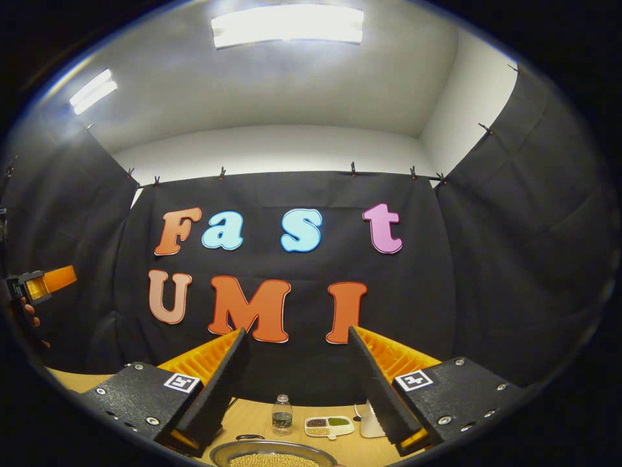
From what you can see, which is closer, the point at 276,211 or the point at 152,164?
the point at 276,211

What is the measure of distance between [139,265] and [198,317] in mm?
436

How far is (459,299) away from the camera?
796mm

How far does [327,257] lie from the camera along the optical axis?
0.89 metres

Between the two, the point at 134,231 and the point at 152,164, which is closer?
the point at 134,231

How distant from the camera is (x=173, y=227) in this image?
3.015ft

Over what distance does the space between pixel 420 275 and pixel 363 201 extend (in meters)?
0.49

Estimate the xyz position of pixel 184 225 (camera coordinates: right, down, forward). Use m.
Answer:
(-0.624, -0.061, 0.936)

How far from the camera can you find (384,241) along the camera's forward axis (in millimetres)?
934

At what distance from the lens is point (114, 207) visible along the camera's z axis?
31.70 inches

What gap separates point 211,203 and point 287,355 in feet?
2.94

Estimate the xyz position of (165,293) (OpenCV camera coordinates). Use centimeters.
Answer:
(-65.8, 29.5, 76.9)

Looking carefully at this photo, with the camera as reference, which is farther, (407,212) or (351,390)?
(407,212)

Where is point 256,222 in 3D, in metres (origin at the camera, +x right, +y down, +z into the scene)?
(-0.254, -0.065, 0.979)

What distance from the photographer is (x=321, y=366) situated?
67.1cm

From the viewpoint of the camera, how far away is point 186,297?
782 millimetres

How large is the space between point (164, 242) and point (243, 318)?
1.936ft

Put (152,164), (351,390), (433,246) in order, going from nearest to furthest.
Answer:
(351,390) → (433,246) → (152,164)

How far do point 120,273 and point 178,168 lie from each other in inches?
62.92

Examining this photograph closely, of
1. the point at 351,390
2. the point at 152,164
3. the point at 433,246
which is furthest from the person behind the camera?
the point at 152,164

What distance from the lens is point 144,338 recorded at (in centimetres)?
64.3

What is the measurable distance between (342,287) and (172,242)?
830mm

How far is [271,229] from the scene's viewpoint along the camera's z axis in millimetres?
959
